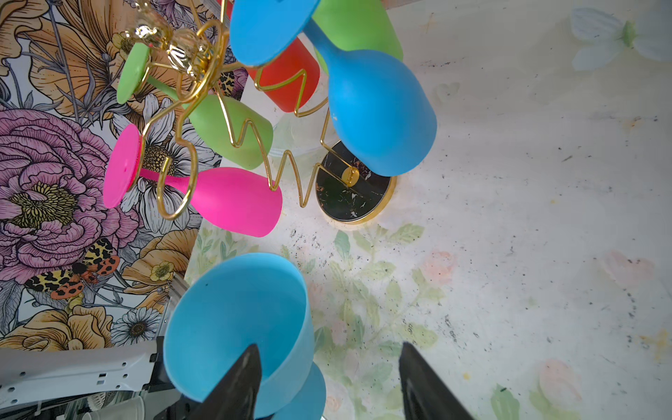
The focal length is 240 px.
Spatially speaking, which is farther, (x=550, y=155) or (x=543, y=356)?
(x=550, y=155)

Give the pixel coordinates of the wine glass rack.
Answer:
(189, 61)

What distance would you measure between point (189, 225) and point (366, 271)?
2.007ft

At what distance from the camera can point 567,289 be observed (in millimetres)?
260

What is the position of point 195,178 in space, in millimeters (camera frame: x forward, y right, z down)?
(141, -81, -25)

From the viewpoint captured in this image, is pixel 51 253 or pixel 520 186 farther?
pixel 51 253

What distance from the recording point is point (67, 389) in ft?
1.126

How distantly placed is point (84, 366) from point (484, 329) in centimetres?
57.0

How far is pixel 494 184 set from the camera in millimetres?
315

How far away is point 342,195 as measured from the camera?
422 millimetres

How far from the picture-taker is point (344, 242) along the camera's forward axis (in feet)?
1.397

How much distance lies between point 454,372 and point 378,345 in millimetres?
103

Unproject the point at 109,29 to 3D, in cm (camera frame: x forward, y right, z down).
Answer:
(51.1, -47.5, -39.2)

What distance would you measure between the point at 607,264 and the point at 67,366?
70.2cm

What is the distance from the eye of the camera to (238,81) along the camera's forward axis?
0.754 meters

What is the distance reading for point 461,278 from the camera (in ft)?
1.040

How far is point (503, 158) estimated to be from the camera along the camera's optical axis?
0.315m

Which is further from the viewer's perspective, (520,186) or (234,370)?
(520,186)
